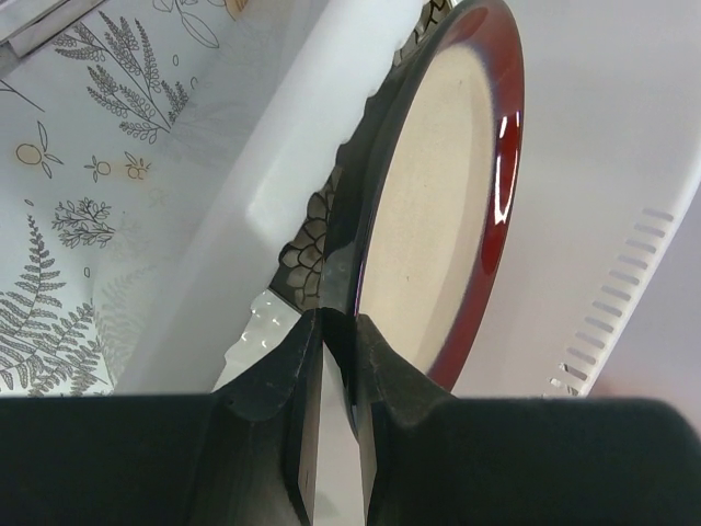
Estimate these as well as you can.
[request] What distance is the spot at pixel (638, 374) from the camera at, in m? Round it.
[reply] Looks like 0.64 metres.
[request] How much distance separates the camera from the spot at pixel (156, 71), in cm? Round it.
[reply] It's 19 centimetres away.
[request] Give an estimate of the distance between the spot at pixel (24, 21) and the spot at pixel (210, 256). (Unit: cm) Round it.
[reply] Somewhere around 16 centimetres.
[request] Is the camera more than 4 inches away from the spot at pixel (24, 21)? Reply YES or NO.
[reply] YES
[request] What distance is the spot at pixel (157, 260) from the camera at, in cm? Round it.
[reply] Somewhere near 22 centimetres.
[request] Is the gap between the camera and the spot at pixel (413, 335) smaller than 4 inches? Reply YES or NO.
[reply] NO
